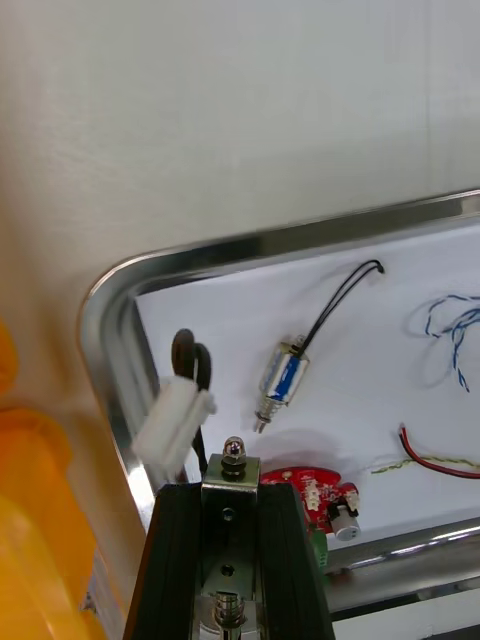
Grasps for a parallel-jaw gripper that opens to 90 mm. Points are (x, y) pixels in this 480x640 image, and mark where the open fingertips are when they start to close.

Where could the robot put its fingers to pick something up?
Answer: [[243, 372], [304, 393]]

